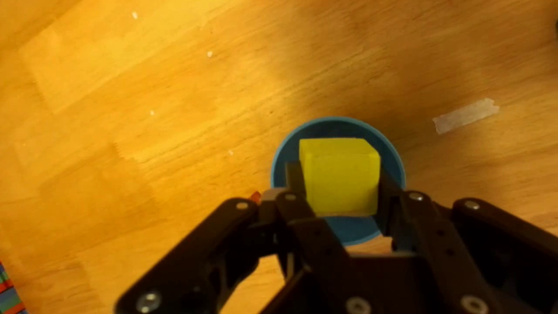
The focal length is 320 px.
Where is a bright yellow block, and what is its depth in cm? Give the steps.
Pixel: (340, 160)
Opposite edges: (304, 177), (379, 177)
Apparent span = 379 - 304 = 75 px
Actual span ≈ 3.4 cm
Depth = focal length * actual span / apparent span = 320 * 3.4 / 75 = 14.5 cm
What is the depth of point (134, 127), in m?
0.326
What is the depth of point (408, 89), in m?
0.236
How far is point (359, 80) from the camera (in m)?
0.246
